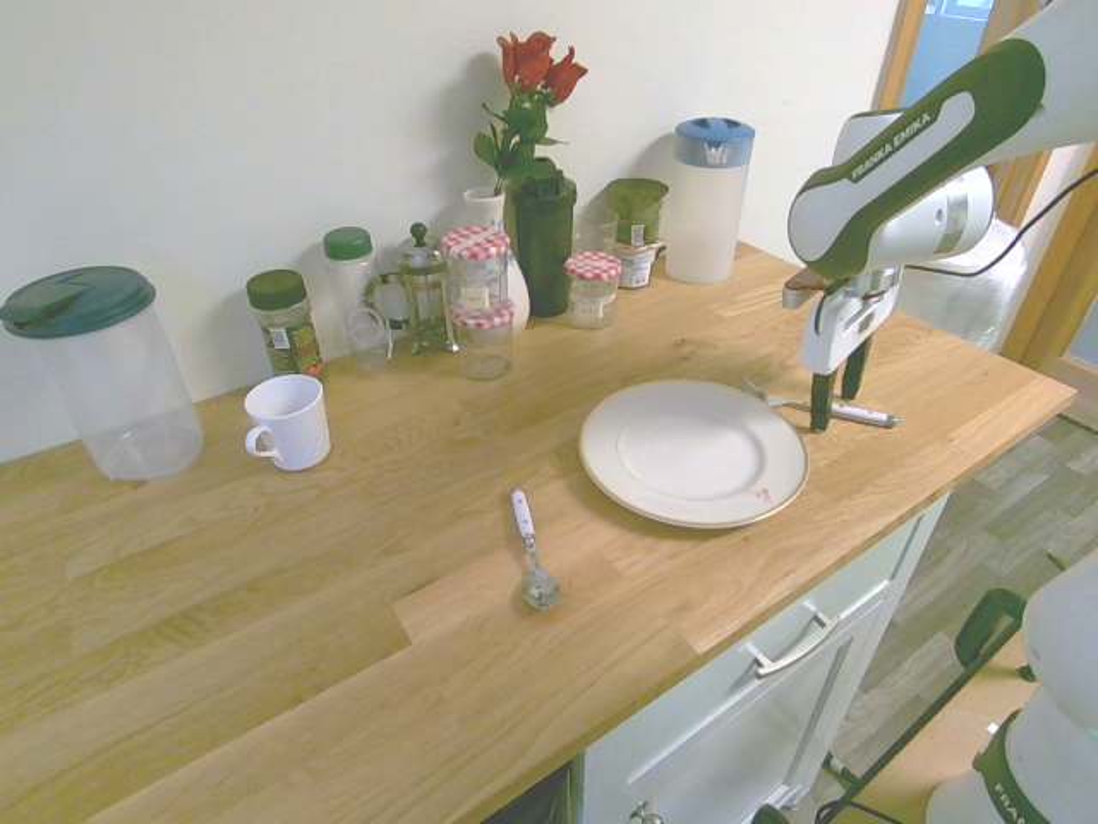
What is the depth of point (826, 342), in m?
0.716
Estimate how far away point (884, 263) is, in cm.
61.4
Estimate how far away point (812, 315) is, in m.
0.720
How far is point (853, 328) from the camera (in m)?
0.753
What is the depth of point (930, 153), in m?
0.491
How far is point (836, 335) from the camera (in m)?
0.716
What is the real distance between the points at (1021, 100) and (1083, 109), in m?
0.034
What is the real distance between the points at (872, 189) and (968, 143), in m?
0.086
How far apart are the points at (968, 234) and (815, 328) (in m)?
0.159
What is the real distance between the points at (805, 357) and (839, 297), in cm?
7.2
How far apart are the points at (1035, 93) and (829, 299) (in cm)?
29.6
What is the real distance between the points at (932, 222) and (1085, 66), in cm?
18.9
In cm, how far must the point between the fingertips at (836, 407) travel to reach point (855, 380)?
4.6
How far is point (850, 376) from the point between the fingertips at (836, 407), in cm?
4.7
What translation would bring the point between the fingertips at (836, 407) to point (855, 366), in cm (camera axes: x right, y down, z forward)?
2.4, -5.2, 0.1
